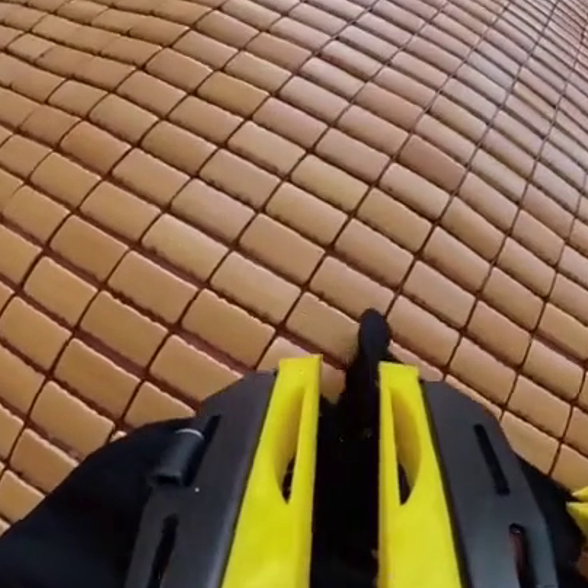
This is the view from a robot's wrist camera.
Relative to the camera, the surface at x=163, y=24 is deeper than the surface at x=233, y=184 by 44 mm.
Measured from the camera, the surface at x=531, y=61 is 295 mm away.
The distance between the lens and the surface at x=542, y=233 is 231 mm.
